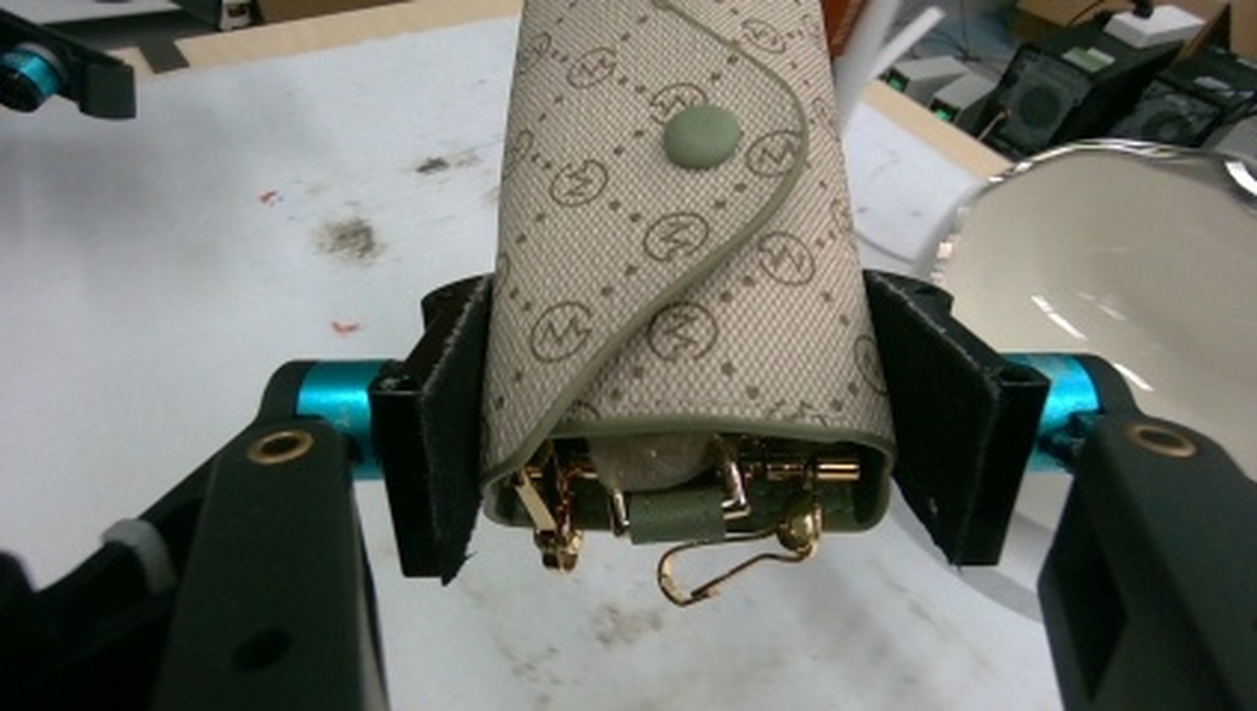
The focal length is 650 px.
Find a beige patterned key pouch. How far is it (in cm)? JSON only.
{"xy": [686, 413], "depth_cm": 8.4}
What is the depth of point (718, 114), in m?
0.097
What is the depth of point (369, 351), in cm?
25.9
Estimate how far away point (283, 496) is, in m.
0.063
